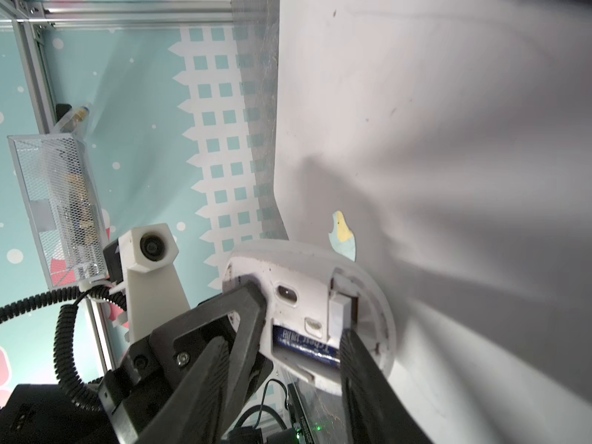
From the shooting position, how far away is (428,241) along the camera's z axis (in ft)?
0.286

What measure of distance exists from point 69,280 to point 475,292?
58.2 centimetres

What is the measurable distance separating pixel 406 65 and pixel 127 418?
0.194 m

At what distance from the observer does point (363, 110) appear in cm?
10.3

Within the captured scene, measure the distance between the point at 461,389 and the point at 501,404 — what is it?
13 mm

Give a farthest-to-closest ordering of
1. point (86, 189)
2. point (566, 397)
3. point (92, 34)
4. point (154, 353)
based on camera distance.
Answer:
1. point (92, 34)
2. point (86, 189)
3. point (154, 353)
4. point (566, 397)

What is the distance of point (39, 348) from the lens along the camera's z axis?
534mm

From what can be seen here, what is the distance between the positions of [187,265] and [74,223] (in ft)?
0.815

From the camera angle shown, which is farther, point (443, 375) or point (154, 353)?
point (154, 353)

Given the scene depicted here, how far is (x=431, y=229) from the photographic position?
8.5cm

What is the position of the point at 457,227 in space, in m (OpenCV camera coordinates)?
(0.046, 0.001, 0.076)

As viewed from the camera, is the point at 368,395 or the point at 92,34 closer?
the point at 368,395

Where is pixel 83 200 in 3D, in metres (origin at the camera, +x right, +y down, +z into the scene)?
(-0.387, -0.036, 0.423)

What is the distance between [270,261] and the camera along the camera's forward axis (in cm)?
12.4

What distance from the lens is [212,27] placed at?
57.2cm

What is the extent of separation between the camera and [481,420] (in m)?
0.081

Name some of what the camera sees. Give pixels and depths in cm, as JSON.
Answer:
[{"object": "receiver", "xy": [340, 313], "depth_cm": 10.4}, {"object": "mouse", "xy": [298, 276], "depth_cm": 11.4}]

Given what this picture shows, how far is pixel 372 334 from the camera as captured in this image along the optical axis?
0.104m
